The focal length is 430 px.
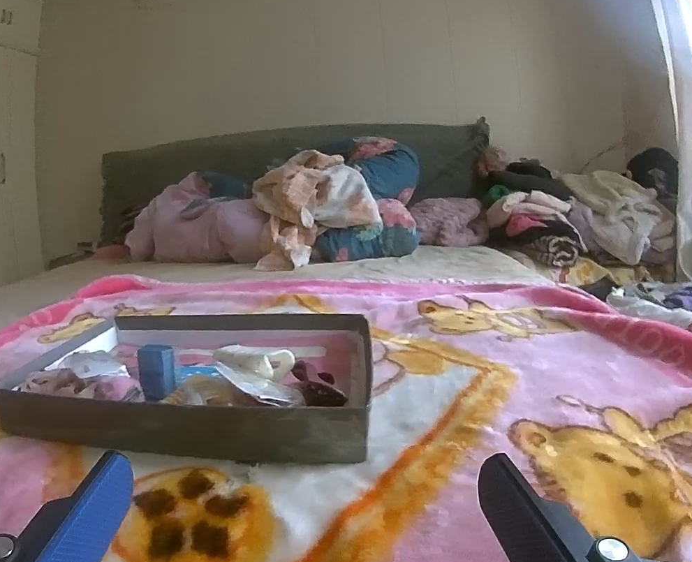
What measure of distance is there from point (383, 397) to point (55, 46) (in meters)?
3.399

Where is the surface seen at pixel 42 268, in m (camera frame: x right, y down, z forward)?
(-2.143, -0.160, 2.505)

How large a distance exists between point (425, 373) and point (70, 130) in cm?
297.4

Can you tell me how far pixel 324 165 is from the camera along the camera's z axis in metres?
1.386

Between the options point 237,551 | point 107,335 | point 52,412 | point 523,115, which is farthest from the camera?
point 523,115

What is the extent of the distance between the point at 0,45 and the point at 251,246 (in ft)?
8.465

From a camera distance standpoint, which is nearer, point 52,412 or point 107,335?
point 52,412

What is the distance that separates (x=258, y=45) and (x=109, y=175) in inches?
45.67

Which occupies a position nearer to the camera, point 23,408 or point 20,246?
point 23,408

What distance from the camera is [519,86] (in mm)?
2146

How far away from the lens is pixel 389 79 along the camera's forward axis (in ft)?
7.269

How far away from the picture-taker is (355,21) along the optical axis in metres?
2.170

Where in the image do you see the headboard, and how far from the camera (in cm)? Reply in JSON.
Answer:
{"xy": [241, 160], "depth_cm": 214.2}

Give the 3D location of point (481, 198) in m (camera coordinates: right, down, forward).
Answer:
(0.625, -0.389, 1.893)

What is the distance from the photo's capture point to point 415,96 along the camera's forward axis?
2.217m

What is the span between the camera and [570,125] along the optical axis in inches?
84.23

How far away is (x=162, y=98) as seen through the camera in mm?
2295

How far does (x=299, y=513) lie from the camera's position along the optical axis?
0.639ft
